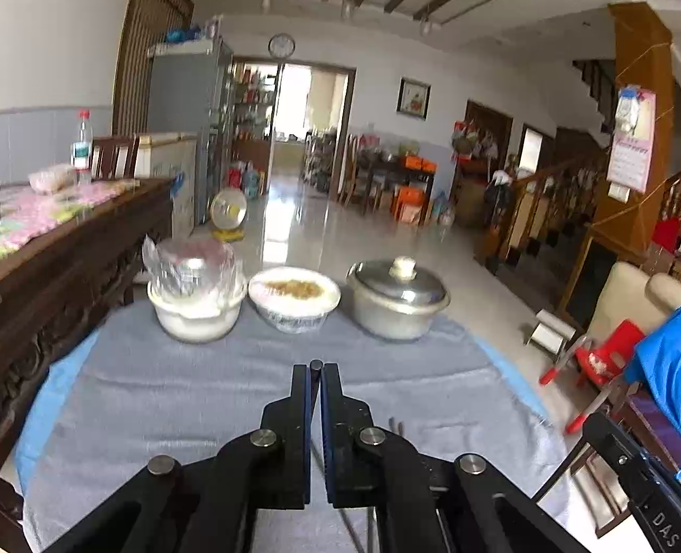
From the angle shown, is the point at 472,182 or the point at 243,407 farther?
the point at 472,182

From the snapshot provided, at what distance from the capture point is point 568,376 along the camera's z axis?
1604 millimetres

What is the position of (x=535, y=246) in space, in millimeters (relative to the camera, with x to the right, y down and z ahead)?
(2119, -344, 3044)

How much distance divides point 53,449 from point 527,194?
3632 millimetres

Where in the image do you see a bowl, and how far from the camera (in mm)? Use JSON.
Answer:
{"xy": [295, 297], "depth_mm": 690}

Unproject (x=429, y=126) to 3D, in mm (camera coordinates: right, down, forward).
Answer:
(1406, -2306, 4492)

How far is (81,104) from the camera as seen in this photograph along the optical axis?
52.94 inches

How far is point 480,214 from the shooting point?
4.466 meters

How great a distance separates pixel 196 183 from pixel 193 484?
2884mm

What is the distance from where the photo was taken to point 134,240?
667 millimetres

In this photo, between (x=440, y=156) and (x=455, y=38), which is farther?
(x=440, y=156)

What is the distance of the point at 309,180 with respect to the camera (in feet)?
16.231

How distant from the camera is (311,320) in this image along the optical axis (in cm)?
63.4

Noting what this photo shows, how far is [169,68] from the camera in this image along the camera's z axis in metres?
2.160

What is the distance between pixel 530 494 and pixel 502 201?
10.215 feet

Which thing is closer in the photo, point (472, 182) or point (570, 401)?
point (570, 401)

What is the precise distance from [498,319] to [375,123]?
342.4 centimetres

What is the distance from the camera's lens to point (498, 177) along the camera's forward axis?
2.781 meters
